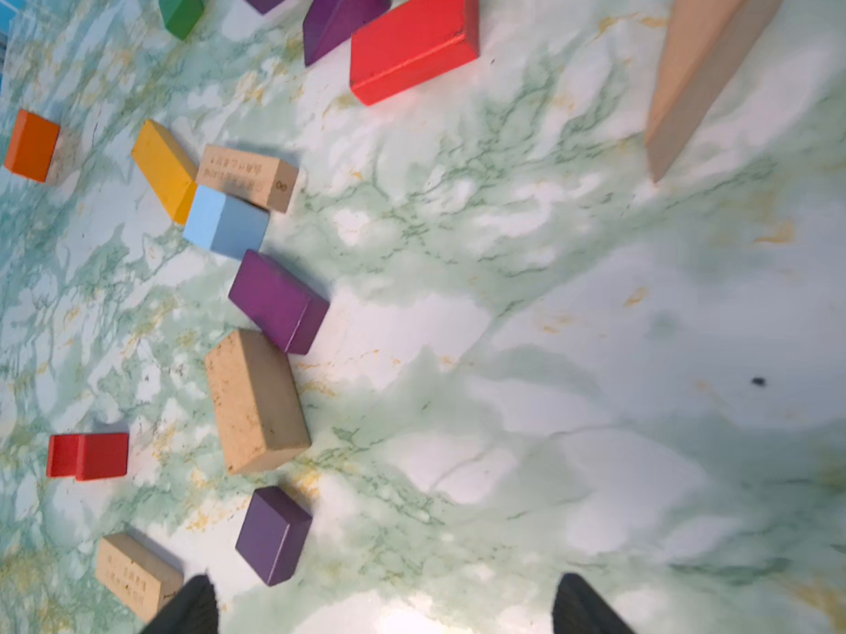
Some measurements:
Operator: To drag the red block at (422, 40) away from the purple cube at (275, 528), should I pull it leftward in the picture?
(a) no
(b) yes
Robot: a
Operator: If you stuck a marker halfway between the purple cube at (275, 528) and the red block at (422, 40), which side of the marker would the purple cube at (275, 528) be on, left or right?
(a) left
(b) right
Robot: a
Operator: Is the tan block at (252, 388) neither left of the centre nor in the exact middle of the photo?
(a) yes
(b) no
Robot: b
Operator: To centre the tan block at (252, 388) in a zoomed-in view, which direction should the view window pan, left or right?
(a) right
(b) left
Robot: b
